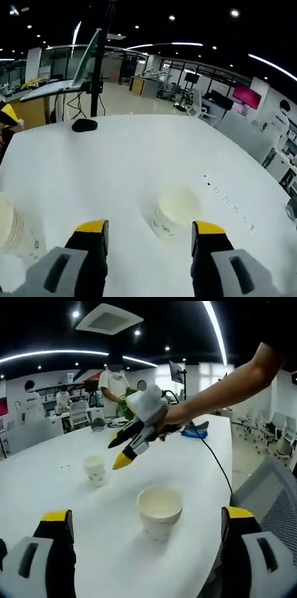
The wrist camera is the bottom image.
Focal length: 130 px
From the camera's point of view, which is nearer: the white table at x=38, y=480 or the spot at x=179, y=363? The white table at x=38, y=480
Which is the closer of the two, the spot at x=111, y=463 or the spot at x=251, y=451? The spot at x=111, y=463
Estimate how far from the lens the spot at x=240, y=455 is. 2.28 m
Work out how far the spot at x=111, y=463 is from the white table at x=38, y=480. 0.34 m
